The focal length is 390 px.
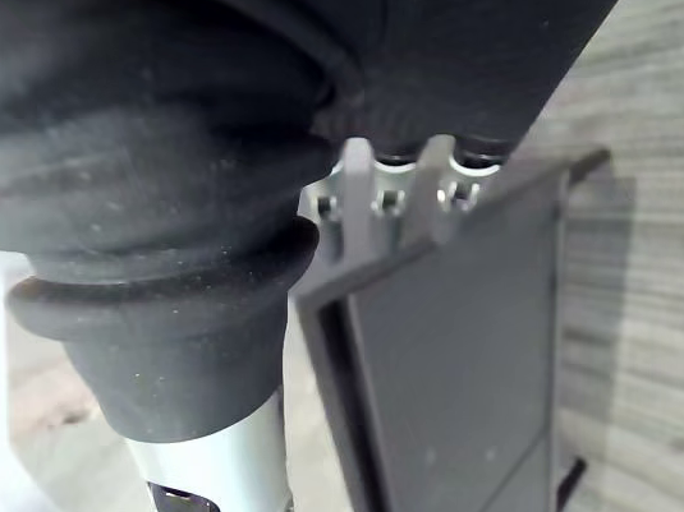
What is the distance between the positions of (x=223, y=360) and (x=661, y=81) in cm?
69.0

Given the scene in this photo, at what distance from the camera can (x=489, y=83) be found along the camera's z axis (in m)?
0.073

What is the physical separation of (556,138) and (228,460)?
731 millimetres

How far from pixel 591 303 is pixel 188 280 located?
825 millimetres

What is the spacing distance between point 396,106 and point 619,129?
0.662 meters

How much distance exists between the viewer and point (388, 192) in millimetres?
164

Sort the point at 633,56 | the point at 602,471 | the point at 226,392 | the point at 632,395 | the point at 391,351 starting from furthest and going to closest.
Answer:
1. the point at 602,471
2. the point at 632,395
3. the point at 633,56
4. the point at 391,351
5. the point at 226,392

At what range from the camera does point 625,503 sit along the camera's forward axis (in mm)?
821

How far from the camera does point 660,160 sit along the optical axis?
55.2 centimetres

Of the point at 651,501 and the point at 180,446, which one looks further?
the point at 651,501

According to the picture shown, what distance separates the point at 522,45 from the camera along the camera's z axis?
6.4 centimetres

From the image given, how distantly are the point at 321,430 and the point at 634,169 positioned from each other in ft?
1.992

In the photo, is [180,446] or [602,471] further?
[602,471]

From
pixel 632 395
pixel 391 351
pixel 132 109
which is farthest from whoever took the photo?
pixel 632 395

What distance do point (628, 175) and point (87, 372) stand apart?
729 millimetres

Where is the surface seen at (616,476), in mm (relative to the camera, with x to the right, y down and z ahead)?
(612, 492, 812)

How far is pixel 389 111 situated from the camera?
3.14 inches

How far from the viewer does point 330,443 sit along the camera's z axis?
29.3 cm

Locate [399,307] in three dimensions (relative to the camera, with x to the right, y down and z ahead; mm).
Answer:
(48, 42, 314)

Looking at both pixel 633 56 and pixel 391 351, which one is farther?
pixel 633 56

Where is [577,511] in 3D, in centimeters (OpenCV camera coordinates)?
(60.9, 66.2, 94.3)

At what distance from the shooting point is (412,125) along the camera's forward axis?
87mm

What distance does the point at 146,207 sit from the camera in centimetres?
4.9
